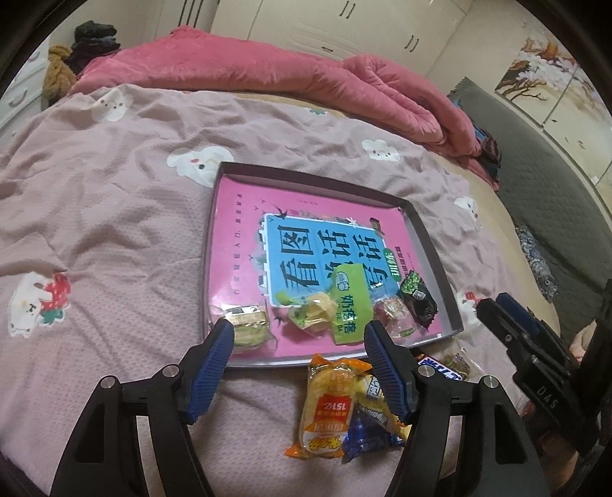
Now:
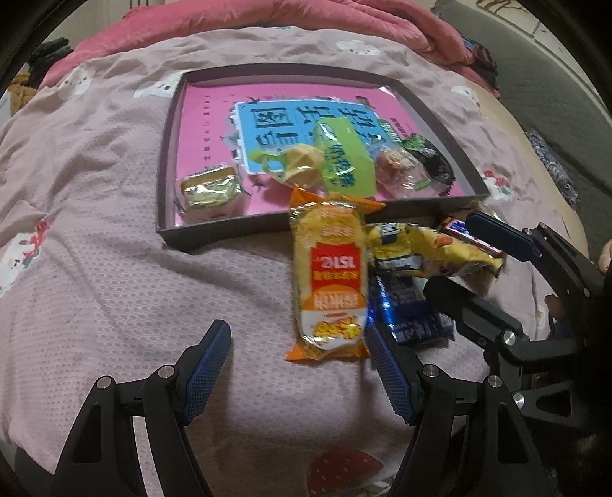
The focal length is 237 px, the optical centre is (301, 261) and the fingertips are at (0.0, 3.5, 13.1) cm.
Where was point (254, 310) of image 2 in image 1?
[267, 421]
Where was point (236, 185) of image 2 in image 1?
[268, 330]
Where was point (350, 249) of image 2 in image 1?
[345, 399]
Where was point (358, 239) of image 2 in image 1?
[352, 393]
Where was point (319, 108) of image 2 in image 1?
[337, 234]
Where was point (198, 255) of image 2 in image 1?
[232, 381]
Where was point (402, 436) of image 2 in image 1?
out of view
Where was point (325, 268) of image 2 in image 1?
[326, 409]
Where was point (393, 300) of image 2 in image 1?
[365, 424]
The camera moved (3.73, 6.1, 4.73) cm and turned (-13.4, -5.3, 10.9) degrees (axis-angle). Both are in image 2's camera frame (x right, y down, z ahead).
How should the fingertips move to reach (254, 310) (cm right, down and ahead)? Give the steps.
Same point in image 1: (267, 421)
Lens distortion: large, but it mostly cancels out here
Without the rotation = (267, 421) rotated by (13.4, 5.3, -10.9) degrees = (314, 351)
Disparity in x = 314 − 254 = 60 px
Pixels from centre = 314 − 301 = 13 px
Depth = (focal length × move right − pixels from centre × move ahead) ÷ disparity = (237 × 3.73 − 13 × 4.73) ÷ 60 = (884.01 − 61.49) ÷ 60 = 822.52 ÷ 60 = 13.7 cm
Right of the camera = (x − centre x) × depth ÷ focal length = (254 − 301) × 13.7 ÷ 237 = -2.7 cm
Down from the camera = (y − centre y) × depth ÷ focal length = (310 − 261) × 13.7 ÷ 237 = 2.8 cm
Offset = (right, down, depth) − fingertips = (-2.7, 2.8, 13.7) − (0.0, 3.5, 13.1) = (-2.7, -0.7, 0.6) cm
If I closed now, would that point be between the fingertips? maybe
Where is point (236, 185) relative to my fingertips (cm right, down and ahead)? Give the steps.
Same point in image 1: (268, 330)
Lens distortion: too large to triangulate
Estimated depth ≈ 13.7 cm
Right of the camera ≈ -4.0 cm
Down from the camera ≈ -4.7 cm
Offset = (right, down, depth) − fingertips = (-4.0, -4.7, 13.7) − (0.0, 3.5, 13.1) = (-4.0, -8.2, 0.6) cm
If I closed now, would that point be between the fingertips? no
